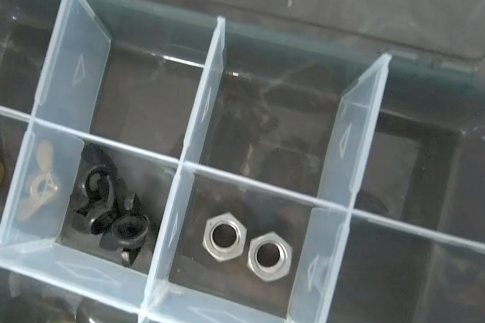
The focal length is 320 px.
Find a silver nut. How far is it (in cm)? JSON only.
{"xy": [226, 233], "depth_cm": 19.3}
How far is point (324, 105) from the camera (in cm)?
19.0
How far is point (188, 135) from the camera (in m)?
0.140
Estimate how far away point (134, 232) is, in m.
0.185
